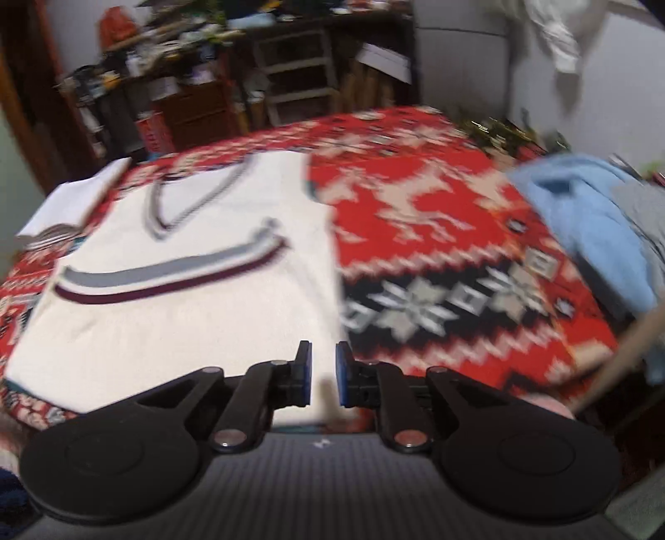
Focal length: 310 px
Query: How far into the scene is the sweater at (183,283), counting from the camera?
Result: 28.1cm
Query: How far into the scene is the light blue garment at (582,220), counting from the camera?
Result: 22.7cm
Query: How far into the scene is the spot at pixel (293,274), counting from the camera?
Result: 25.8cm
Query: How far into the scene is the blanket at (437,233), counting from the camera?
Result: 28.2cm
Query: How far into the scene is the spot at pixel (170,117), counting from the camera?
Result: 163.0cm
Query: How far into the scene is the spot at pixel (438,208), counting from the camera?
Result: 30.7cm
